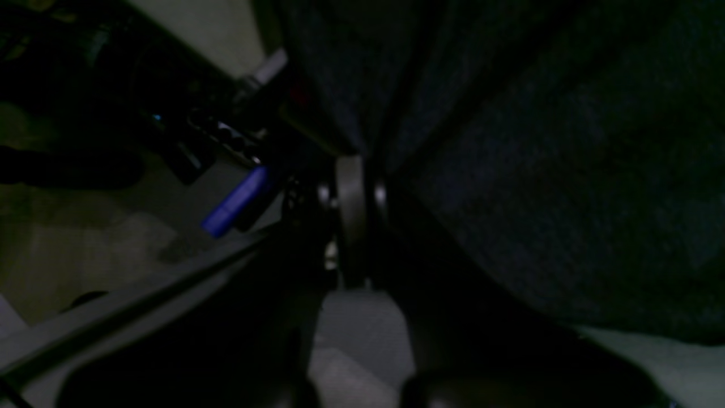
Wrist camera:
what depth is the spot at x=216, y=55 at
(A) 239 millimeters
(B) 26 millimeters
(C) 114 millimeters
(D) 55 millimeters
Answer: (C)
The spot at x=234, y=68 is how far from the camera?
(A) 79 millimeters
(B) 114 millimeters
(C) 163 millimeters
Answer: (B)
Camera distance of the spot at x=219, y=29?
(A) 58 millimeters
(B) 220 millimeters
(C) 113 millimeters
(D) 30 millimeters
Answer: (C)
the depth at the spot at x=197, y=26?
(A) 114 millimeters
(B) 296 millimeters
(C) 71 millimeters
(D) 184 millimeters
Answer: (A)
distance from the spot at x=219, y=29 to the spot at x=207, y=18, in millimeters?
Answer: 6 millimeters
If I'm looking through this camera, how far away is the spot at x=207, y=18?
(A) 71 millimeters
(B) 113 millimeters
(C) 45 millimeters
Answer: (B)
